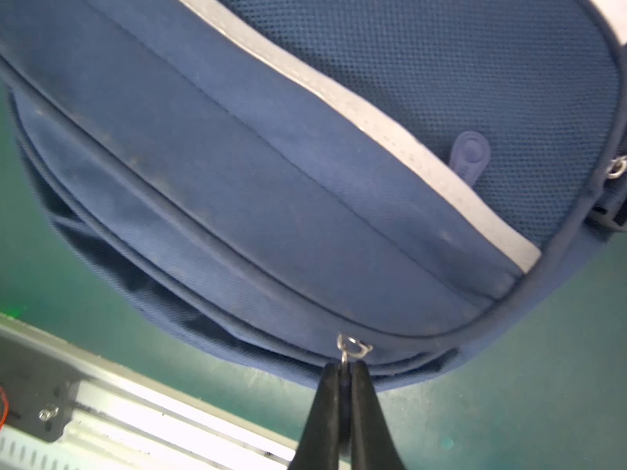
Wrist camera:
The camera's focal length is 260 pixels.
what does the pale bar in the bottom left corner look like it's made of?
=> metal, probably aluminium
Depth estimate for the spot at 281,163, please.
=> 9.6 centimetres
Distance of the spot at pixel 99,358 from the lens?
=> 27.9 centimetres
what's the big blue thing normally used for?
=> carrying stuff around
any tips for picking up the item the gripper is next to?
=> grip a loose fold or strap and lift slowly
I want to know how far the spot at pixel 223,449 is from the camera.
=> 26.8 centimetres
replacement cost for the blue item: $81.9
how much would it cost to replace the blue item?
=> it'd cost $81.9 to replace.
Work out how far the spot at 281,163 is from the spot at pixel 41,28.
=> 9.5 centimetres
